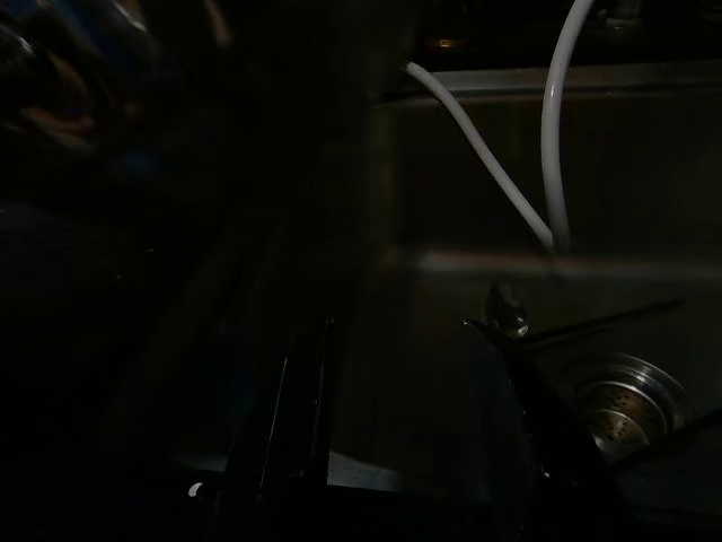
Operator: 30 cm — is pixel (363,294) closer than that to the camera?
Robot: no
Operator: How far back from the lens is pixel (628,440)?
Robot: 37.1 cm
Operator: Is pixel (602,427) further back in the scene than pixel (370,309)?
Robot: no
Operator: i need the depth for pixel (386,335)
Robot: 44.6 cm
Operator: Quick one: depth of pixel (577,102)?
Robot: 40.5 cm
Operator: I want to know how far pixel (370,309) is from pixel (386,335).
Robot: 3.1 cm
